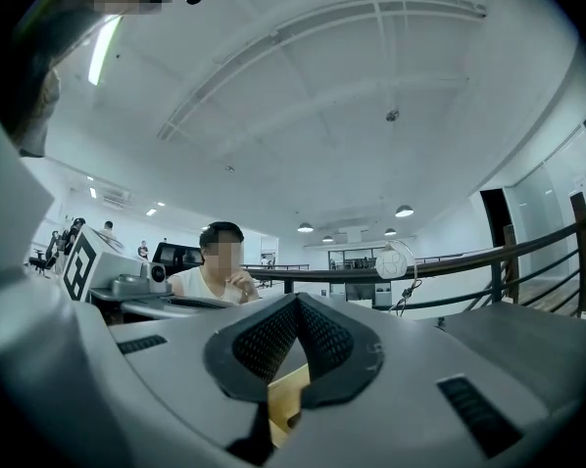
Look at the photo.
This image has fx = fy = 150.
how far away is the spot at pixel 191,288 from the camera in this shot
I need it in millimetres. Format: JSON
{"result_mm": 550}
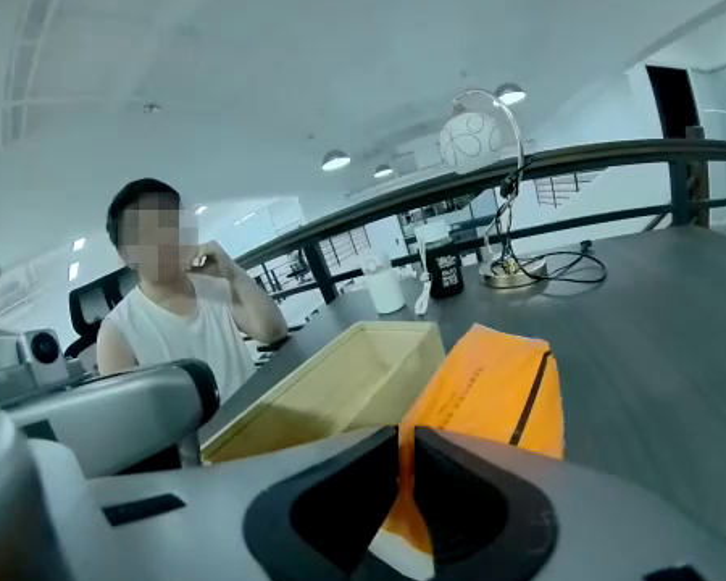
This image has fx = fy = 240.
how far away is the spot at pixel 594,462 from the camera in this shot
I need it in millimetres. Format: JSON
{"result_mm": 106}
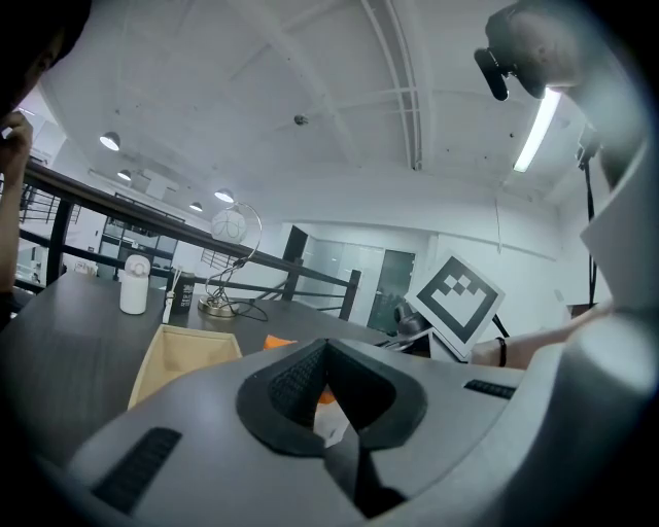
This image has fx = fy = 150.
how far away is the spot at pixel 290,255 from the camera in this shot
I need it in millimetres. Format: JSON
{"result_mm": 4261}
